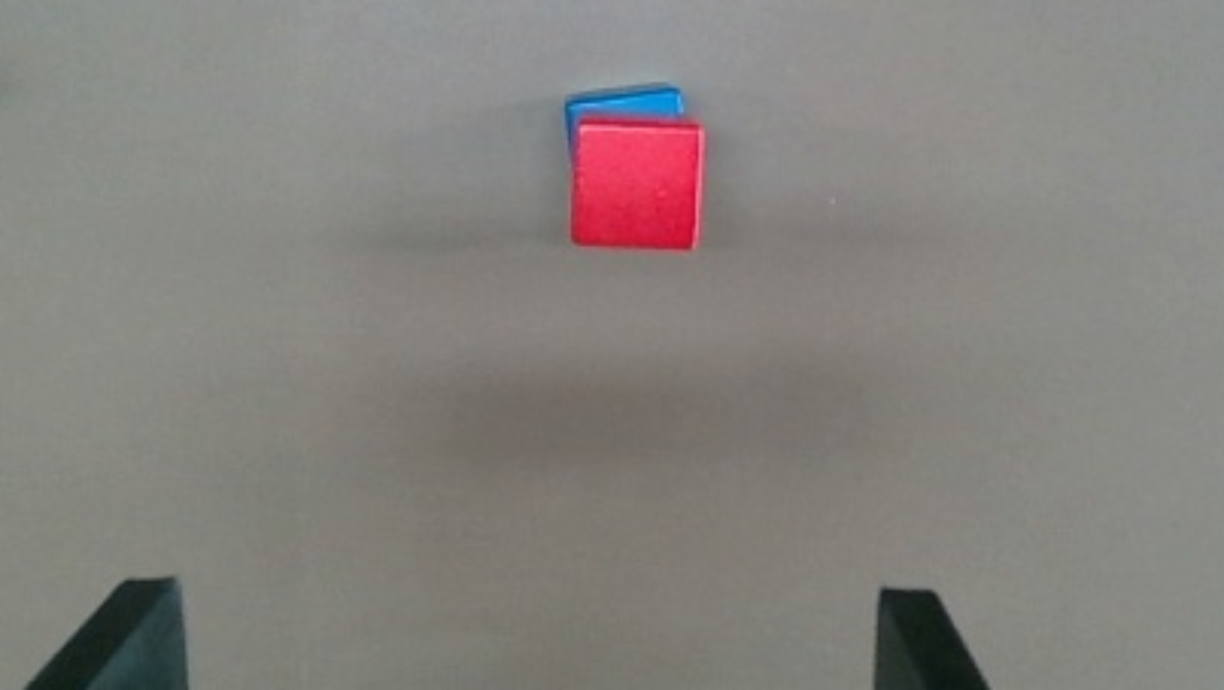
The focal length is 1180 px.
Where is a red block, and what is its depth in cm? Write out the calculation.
Location: (636, 183)
Edge pixels: (571, 180), (701, 187)
Size in the image = √((701 - 571)² + (187 - 180)²) = 130 px
Actual size ≈ 5.0 cm
Depth = focal length × actual size / size in the image = 1180 × 5.0 / 130 = 45.4 cm
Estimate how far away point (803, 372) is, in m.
0.568
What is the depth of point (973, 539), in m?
0.585
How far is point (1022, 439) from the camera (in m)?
0.577
